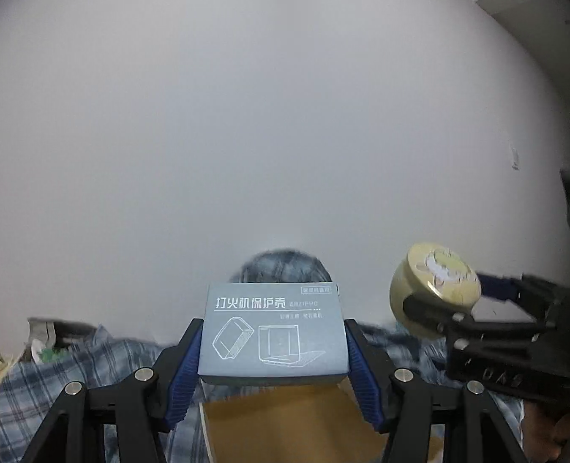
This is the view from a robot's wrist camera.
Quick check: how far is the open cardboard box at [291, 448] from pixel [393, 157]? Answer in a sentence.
The open cardboard box at [291, 448] and pixel [393, 157] are 64.7 cm apart.
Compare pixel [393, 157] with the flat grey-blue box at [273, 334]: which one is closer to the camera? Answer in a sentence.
Between pixel [393, 157] and the flat grey-blue box at [273, 334], the one more in the foreground is the flat grey-blue box at [273, 334].
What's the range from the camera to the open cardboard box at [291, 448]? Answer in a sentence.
Relative to the camera, the open cardboard box at [291, 448] sits at a depth of 25.2 cm.
